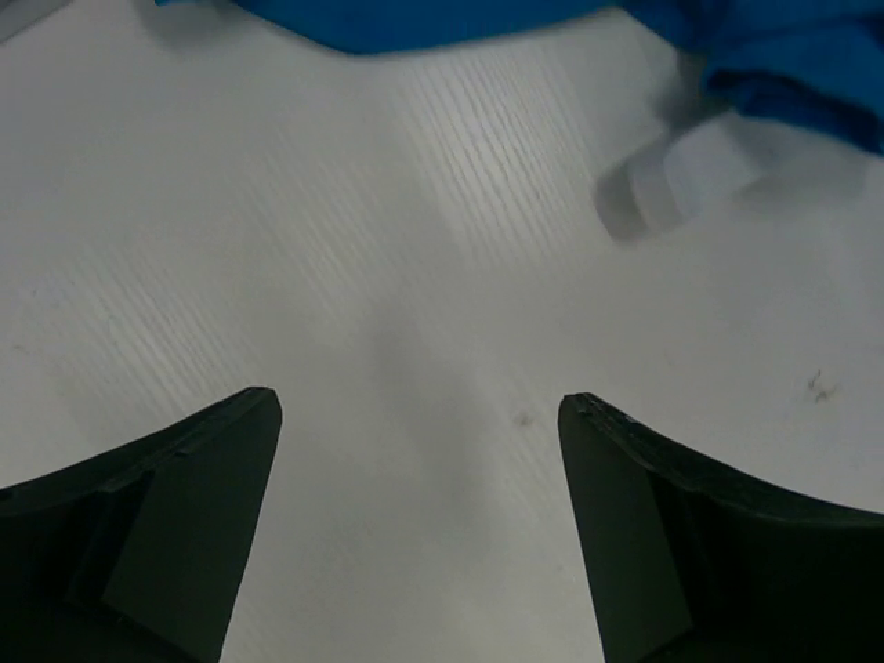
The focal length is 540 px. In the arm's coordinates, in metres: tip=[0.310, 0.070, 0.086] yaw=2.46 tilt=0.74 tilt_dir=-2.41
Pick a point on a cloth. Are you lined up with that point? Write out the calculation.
Cloth: pixel (799, 62)
Going straight down, the gripper lands at: (397, 353)
Gap right in the image ≈ 0.138 m
Gap up in the image ≈ 0.107 m
Image right, in the arm's axes = (cos(yaw), sin(yaw)) = (cos(2.46), sin(2.46)) = (-0.777, 0.630)
Image up, in the arm's axes = (-sin(yaw), cos(yaw)) = (-0.630, -0.777)
Move = gap right · image right + gap up · image up = 0.138 · (-0.777, 0.630) + 0.107 · (-0.630, -0.777) = (-0.175, 0.004) m
Target = tip + move = (0.310, 0.070) + (-0.175, 0.004) = (0.135, 0.074) m
Distance to move = √((-0.175)² + 0.004²) = 0.175 m
Lined up (within 0.02 m)? 0.175 ≥ 0.02, so no
